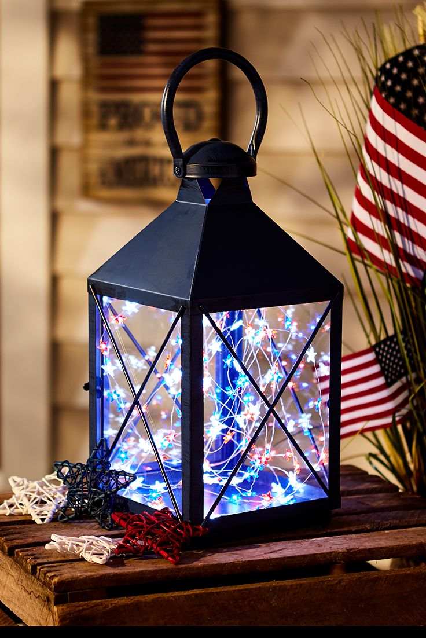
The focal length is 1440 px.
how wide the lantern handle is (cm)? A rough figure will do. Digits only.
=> 9
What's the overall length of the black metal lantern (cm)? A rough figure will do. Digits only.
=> 40
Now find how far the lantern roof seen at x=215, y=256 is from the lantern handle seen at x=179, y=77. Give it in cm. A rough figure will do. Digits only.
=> 15
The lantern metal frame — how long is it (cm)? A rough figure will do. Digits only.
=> 39
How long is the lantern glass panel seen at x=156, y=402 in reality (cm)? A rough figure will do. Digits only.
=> 17
